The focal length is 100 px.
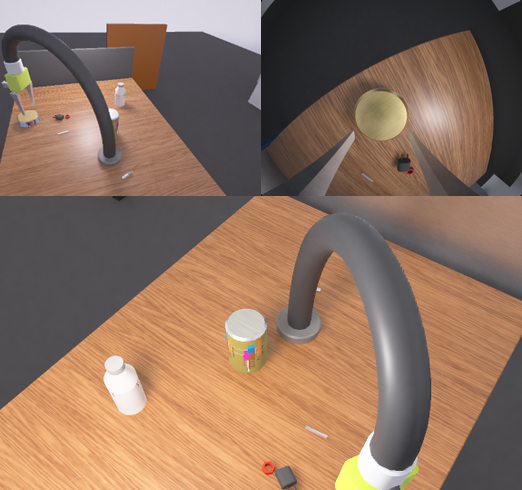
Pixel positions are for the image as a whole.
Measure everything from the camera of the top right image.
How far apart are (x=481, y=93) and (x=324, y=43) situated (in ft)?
4.05

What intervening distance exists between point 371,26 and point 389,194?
3.859 ft

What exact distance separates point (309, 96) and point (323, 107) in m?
0.99

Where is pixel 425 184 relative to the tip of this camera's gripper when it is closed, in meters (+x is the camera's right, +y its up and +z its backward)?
(0.118, -0.219, -0.103)

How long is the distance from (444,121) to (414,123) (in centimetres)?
7.1

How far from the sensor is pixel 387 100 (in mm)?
142

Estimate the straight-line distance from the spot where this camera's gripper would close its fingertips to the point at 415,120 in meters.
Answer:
0.09

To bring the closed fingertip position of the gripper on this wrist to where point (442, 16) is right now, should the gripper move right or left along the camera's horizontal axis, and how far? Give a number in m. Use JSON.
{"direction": "right", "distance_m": 0.642}

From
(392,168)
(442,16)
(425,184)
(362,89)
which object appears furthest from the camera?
(442,16)

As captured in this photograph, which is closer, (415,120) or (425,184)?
(415,120)

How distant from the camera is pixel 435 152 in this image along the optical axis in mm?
202

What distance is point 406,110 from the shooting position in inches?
5.79

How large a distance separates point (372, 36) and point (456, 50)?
865 mm

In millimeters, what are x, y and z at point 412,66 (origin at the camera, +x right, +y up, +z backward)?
(39, 57, -174)

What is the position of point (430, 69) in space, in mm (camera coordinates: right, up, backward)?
(74, 53, -178)

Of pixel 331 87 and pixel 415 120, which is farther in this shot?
pixel 331 87

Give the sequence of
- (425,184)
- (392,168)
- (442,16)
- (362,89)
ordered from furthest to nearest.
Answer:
(442,16) > (425,184) > (392,168) > (362,89)

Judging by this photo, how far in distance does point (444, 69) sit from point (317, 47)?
1.17 m

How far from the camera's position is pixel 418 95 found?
0.18 metres

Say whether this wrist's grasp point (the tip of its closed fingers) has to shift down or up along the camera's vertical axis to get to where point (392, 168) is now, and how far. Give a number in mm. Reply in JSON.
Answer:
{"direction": "down", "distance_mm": 121}

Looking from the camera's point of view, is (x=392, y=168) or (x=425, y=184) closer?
(x=392, y=168)

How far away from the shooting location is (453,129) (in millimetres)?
199

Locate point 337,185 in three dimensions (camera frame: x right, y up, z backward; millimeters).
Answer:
(-166, -268, -194)

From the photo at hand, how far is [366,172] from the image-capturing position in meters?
0.19

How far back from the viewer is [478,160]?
0.774ft

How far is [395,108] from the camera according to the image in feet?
0.47

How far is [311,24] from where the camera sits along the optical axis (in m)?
0.71
